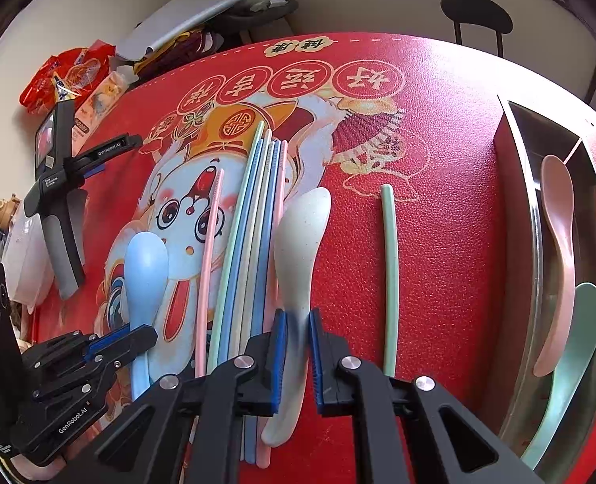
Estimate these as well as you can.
**From this vantage point, how far off is the white spoon (cm)?**
12.1cm.

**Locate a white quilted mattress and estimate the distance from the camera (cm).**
Not in frame.

**Give a pixel on a single green chopstick, and its distance along the optical axis in cm.**
(391,275), 12.4cm

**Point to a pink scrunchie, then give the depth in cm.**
Can't see any pink scrunchie.

